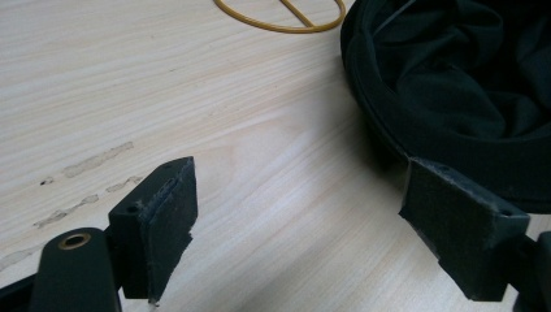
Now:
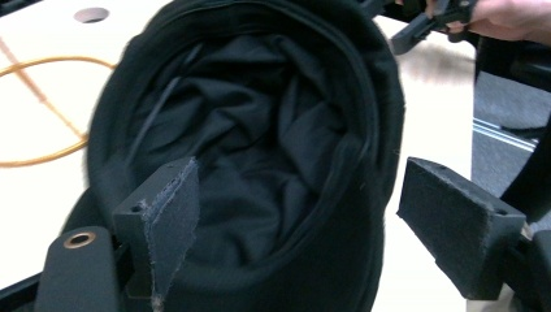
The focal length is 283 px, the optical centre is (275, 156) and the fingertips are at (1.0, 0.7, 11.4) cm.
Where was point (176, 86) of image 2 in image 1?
out of view
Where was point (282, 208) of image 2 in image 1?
[510, 118]
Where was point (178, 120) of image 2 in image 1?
[417, 24]
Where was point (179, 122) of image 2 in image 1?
[417, 27]
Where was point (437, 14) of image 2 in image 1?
out of view
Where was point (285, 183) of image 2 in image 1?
[514, 100]
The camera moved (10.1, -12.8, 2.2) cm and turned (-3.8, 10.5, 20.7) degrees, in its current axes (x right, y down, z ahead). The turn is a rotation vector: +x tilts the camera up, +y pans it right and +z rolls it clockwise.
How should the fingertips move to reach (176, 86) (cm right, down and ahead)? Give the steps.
Same point in image 1: out of view, so can't triangulate
Depth ~ 22.1 cm
Right of the camera = (x - centre x) * depth / focal length = (176 - 275) * 22.1 / 283 = -7.7 cm
Down from the camera = (y - centre y) * depth / focal length = (86 - 156) * 22.1 / 283 = -5.5 cm
From the fingertips = (right, down, depth) - fingertips = (-7.7, -5.5, 22.1) - (1.0, 0.7, 11.4) = (-8.7, -6.2, 10.7) cm
Between the fingers? no
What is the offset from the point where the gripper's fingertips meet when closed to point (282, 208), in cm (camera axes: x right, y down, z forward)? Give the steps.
Same point in image 1: (510, 118)
Lens distortion: small
With the camera's turn undone = (510, 118) rotated by (3.8, -10.5, -20.7) degrees = (410, 40)
Disparity in y = 40 - 208 = -168 px
Pixels from centre = 40 - 156 = -116 px
Depth = (focal length * move down - pixels from centre * move ahead) / disparity = (283 * (-12.8) - (-116) * 2.2) / (-168) = (-3622.4 - (-255.2)) / (-168) = -3367.2 / (-168) = 20.0 cm
Right of the camera = (x - centre x) * depth / focal length = (282 - 275) * 20.0 / 283 = 0.5 cm
Down from the camera = (y - centre y) * depth / focal length = (208 - 156) * 20.0 / 283 = 3.7 cm
From the fingertips = (right, down, depth) - fingertips = (0.5, 3.7, 20.0) - (1.0, 0.7, 11.4) = (-0.5, 3.0, 8.6) cm
Between the fingers? no
